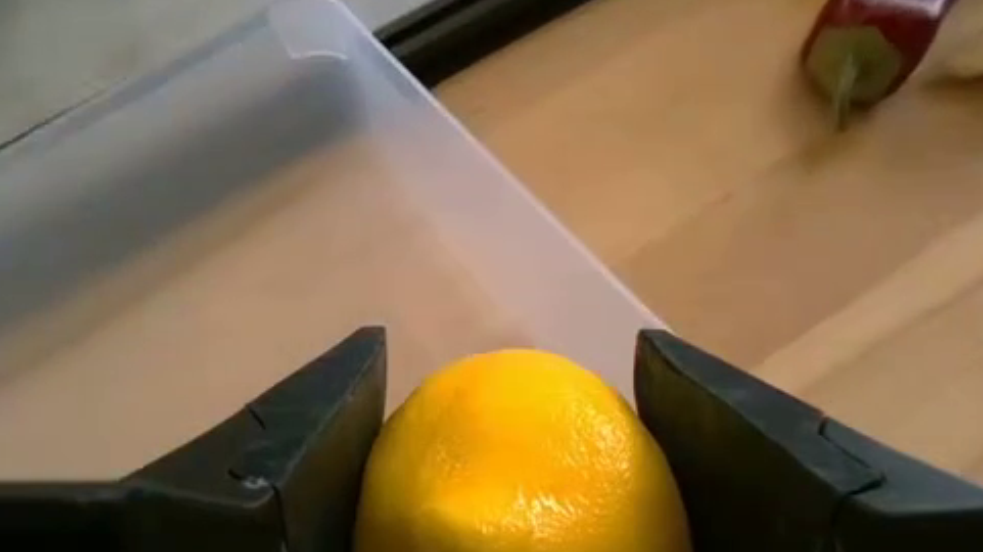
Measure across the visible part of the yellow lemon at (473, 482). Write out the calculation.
Real span ≈ 3.8 cm
Edges: (364, 482), (673, 482)
Span in the image = 673 - 364 = 309 px
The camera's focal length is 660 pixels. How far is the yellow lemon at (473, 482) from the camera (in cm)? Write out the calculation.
Distance from the camera = focal length * real span / span in the image = 660 * 3.8 / 309 = 8.1 cm
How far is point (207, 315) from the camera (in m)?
0.211
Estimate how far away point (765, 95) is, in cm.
22.2
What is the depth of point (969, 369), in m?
0.169
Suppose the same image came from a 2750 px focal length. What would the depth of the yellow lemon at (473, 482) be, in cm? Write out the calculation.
Distance from the camera = focal length * real span / span in the image = 2750 * 3.8 / 309 = 33.8 cm
